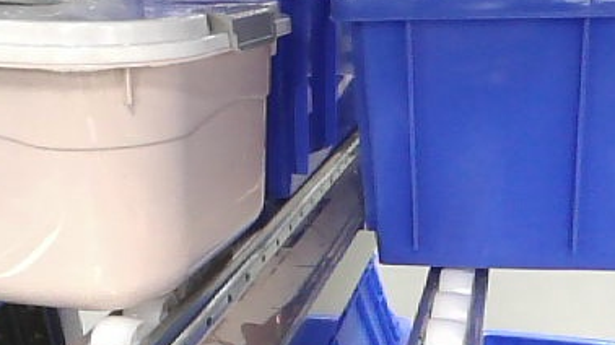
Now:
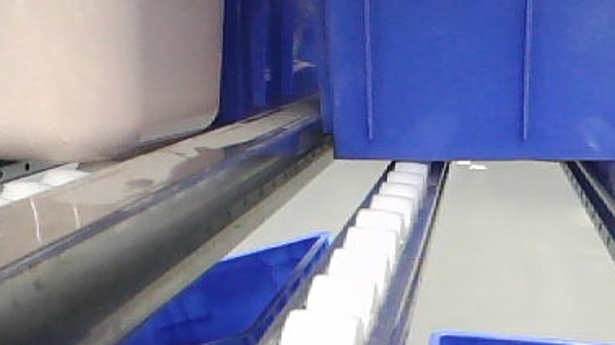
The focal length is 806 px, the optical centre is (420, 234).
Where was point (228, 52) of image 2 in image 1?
[271, 134]
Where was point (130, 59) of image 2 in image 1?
[175, 211]
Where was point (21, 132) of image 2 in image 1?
[70, 290]
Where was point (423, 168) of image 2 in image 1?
[469, 280]
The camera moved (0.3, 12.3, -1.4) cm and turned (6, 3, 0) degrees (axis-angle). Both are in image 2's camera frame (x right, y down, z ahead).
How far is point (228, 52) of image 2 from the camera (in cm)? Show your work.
In image 1: (271, 134)
Lens distortion: small
Without the rotation = (271, 134) rotated by (-6, -3, 0) degrees = (228, 218)
Shift in y = 218 − 52 = 166 px
Pixels from centre = 218 − 234 = -16 px
Depth = (focal length × move down − pixels from centre × move ahead) / shift = (806 × 12.3 − (-16) × (-1.4)) / 166 = (9913.8 − 22.4) / 166 = 9891.4 / 166 = 59.6 cm
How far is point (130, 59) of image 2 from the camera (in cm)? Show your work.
In image 1: (175, 211)
Lens distortion: small
Without the rotation = (175, 211) rotated by (-6, -3, 0) degrees = (127, 296)
Shift in y = 296 − 59 = 237 px
Pixels from centre = 296 − 234 = 62 px
Depth = (focal length × move down − pixels from centre × move ahead) / shift = (806 × 12.3 − 62 × (-1.4)) / 237 = (9913.8 − (-86.8)) / 237 = 10000.6 / 237 = 42.2 cm
